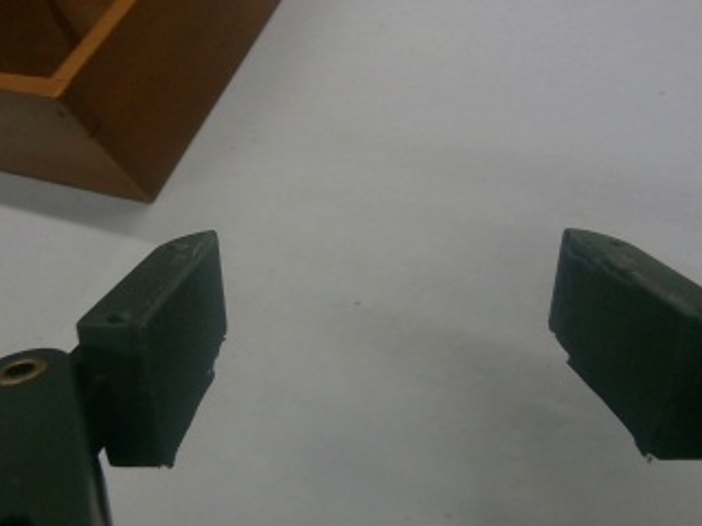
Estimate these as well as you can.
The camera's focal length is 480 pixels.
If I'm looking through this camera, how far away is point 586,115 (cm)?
16.4 centimeters

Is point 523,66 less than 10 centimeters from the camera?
No

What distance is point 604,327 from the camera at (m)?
0.081 meters

